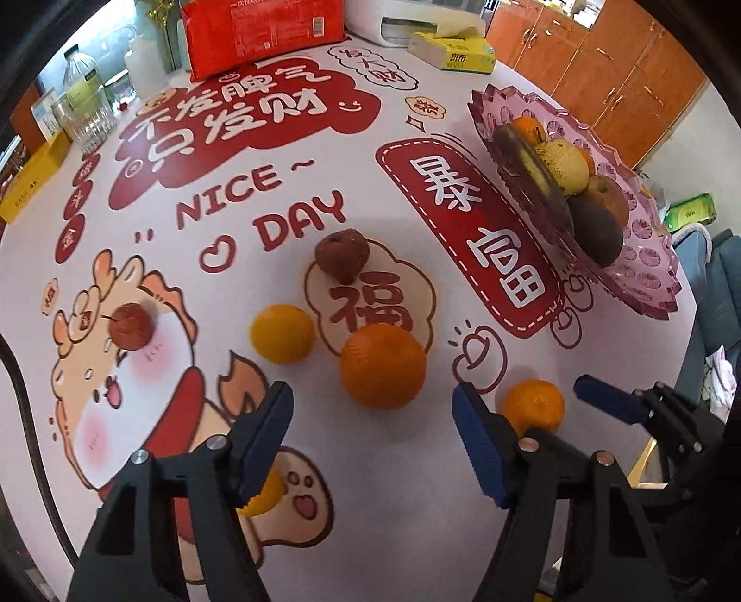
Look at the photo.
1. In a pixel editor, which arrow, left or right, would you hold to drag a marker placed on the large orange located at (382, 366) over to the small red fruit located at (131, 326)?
Left
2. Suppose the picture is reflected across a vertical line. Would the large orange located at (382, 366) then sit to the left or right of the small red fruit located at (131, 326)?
Left
